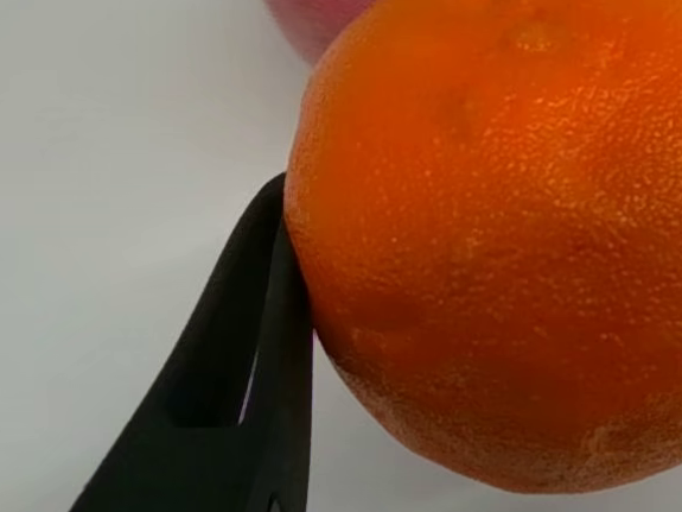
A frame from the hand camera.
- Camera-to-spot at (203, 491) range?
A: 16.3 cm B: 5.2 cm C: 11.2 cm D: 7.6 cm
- D
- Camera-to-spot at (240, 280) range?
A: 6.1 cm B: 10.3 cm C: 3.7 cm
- B
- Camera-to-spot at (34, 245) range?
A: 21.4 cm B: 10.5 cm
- A
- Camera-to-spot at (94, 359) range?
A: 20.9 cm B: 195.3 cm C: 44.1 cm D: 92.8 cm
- A
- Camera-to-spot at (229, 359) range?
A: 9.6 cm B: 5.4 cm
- A
